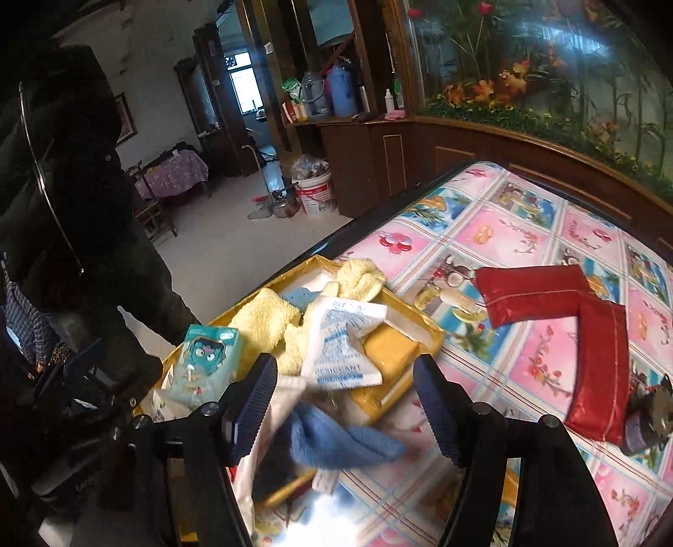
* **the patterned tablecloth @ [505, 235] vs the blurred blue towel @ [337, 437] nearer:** blurred blue towel
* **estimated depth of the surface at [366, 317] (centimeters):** 21.0
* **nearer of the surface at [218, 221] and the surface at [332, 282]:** surface at [332, 282]
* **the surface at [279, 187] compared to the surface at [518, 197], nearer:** surface at [518, 197]
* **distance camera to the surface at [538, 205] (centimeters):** 37.8
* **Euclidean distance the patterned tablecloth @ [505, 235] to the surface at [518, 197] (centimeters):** 14.9
